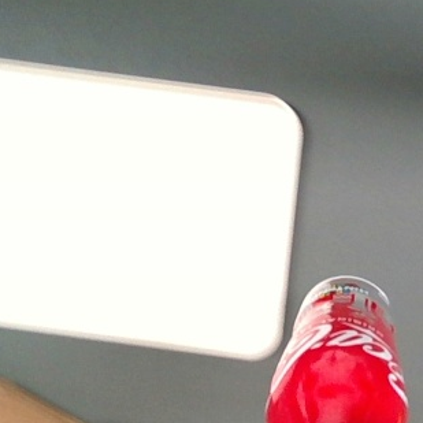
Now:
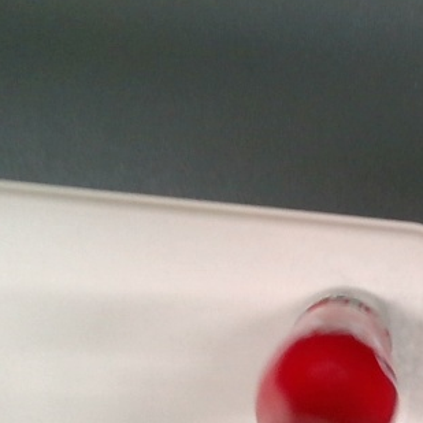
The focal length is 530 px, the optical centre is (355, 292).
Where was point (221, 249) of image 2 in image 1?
[166, 120]
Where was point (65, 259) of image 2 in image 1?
[73, 123]
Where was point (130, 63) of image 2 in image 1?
[110, 4]
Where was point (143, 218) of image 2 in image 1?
[120, 99]
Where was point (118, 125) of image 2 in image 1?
[104, 42]
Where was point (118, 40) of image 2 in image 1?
out of view
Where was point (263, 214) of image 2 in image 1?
[191, 99]
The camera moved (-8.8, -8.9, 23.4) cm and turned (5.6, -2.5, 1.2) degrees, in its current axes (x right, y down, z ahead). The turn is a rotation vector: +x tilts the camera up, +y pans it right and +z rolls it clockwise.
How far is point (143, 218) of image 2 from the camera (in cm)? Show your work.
Same point in image 1: (120, 99)
Lens distortion: small
With the camera's turn undone = (120, 99) rotated by (-5.6, 2.5, -1.2) degrees = (150, 163)
Parallax in y = 163 - 218 = -55 px
Pixels from centre = 163 - 292 = -129 px
Depth = (focal length * move down - pixels from centre * move ahead) / parallax = (530 * (-8.9) - (-129) * 23.4) / (-55) = (-4717 - (-3018.6)) / (-55) = -1698.4 / (-55) = 30.9 cm
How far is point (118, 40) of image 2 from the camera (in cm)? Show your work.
Same point in image 1: out of view, so can't triangulate
Depth ~ 29.4 cm
